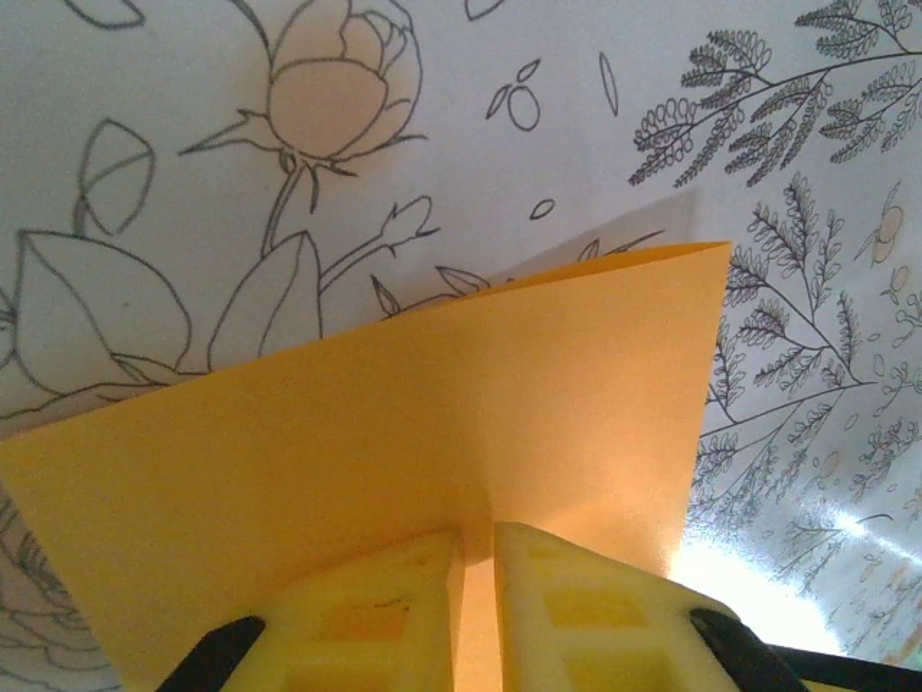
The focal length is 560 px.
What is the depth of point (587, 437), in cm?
9.6
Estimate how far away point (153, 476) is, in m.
0.063
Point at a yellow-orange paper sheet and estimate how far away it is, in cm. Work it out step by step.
Pixel: (539, 402)
Endpoints: (46, 549), (703, 398)
Apparent span = √((703 - 46)² + (549 - 398)²) = 674 px
True span ≈ 10.5 cm
Distance from the camera = focal length · true span / apparent span = 560 · 10.5 / 674 = 8.7 cm
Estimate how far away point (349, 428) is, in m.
0.073
